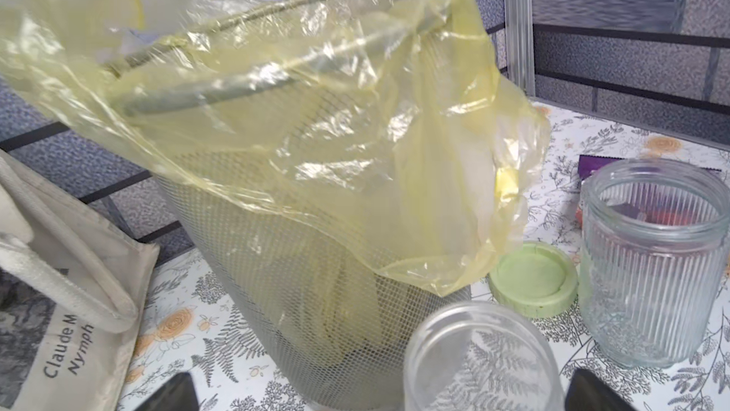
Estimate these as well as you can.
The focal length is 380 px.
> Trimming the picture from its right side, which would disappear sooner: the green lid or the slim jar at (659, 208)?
the slim jar
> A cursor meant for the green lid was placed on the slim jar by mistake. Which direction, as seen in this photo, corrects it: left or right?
left
